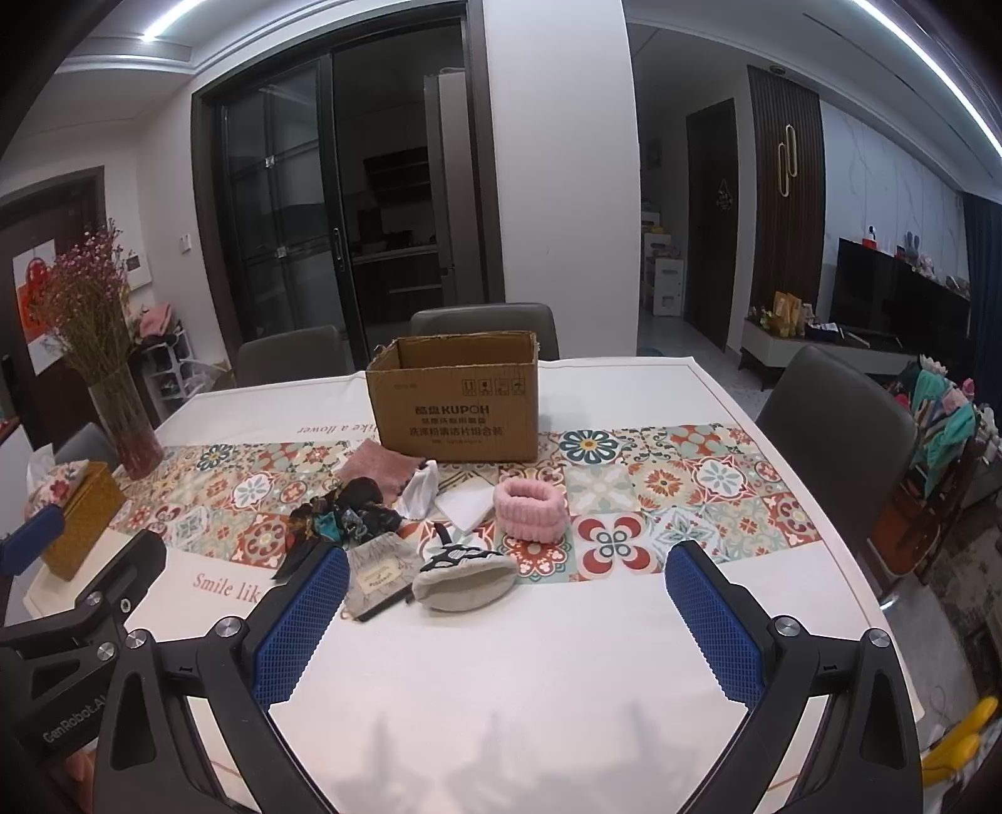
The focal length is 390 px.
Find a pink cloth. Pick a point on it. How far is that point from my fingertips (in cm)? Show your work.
Where the fingertips would meet: at (510, 538), depth: about 12.9 cm
Pink cloth: at (530, 510), depth: about 41.2 cm
Ahead = object depth - fingertip depth = 41.2 - 12.9 = 28.3 cm
Right of the fingertips: about 2.4 cm
Down from the fingertips: about 4.8 cm
Distance = sqrt(ahead^2 + right^2 + down^2) = sqrt(28.3^2 + 2.4^2 + 4.8^2) = 28.8 cm
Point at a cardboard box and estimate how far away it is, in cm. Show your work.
Location: (461, 397)
Edges: (370, 399), (537, 396)
Size in the image = sqrt((537 - 370)^2 + (399 - 396)^2) = 167 px
Actual size: about 23.0 cm
Distance from the camera = focal length * actual size / size in the image = 390 * 23.0 / 167 = 53.7 cm
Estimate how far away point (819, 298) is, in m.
2.115
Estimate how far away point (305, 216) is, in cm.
146.8
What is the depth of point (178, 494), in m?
0.528
